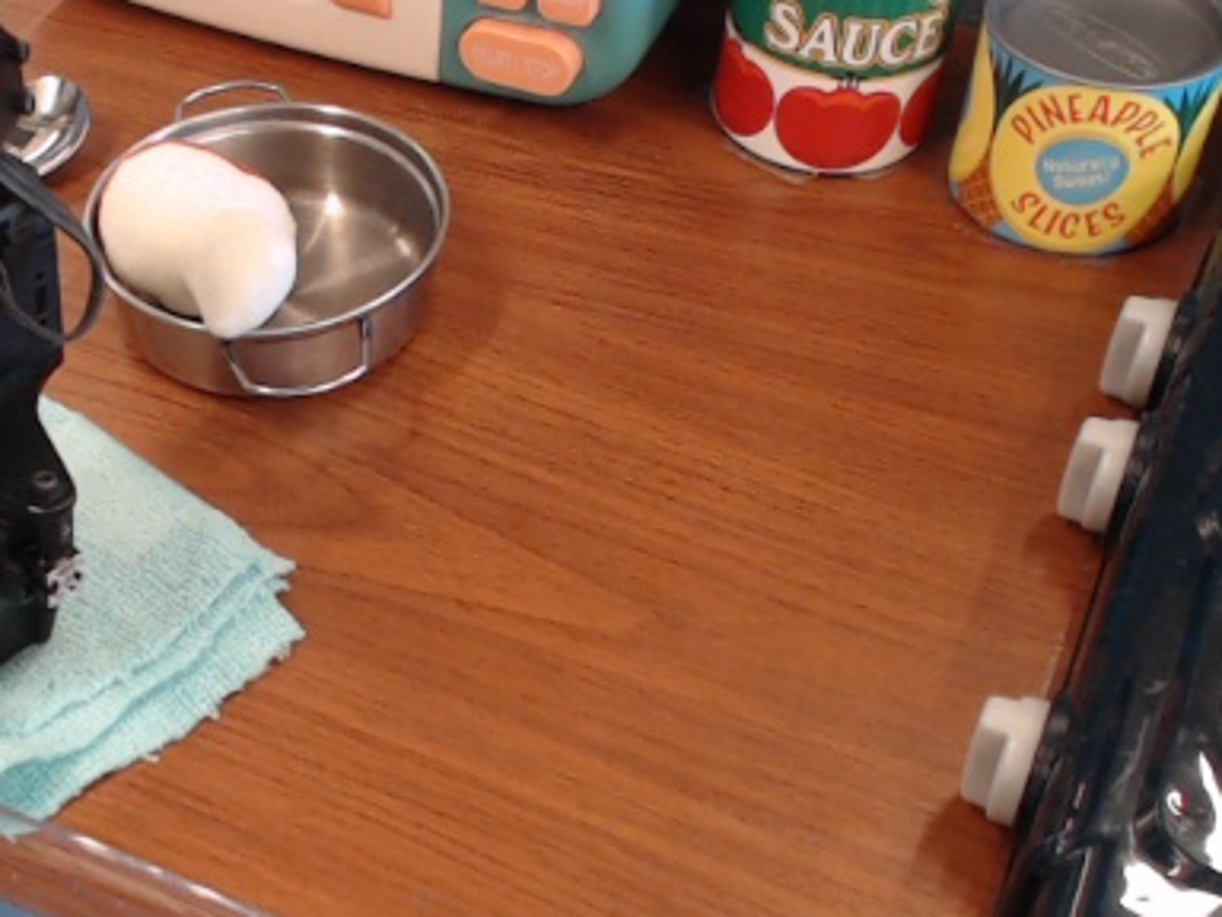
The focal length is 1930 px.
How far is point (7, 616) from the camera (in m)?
0.437
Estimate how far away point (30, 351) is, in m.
0.426
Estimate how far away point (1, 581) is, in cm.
41.4
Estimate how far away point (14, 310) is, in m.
0.416
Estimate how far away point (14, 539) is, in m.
0.411
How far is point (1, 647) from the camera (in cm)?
44.0
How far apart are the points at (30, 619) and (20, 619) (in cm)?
0.3
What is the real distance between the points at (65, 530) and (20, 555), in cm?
1.6
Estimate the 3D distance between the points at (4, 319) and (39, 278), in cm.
1.2
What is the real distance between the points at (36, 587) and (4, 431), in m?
0.034
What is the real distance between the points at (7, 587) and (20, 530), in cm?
1.4
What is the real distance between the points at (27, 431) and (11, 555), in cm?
2.7
